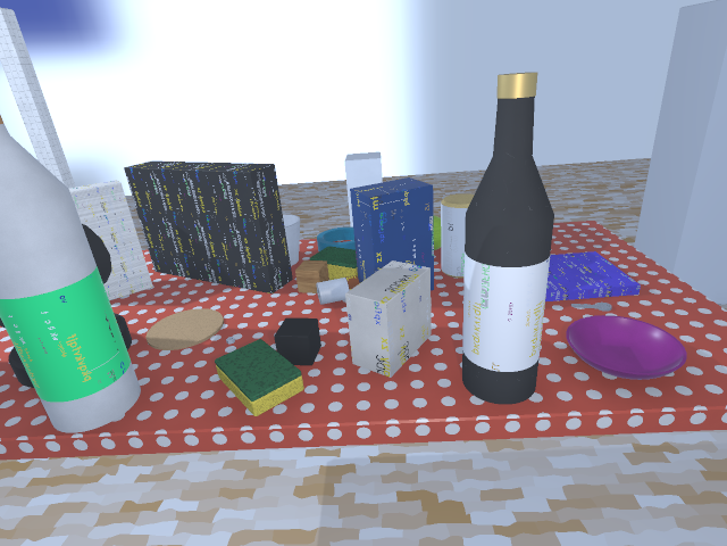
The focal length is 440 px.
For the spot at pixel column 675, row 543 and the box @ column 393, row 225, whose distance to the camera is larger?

The spot at pixel column 675, row 543, by depth.

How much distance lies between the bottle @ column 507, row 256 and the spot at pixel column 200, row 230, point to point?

My estimate is 0.524 m.

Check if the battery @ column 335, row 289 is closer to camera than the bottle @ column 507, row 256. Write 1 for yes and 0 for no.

0

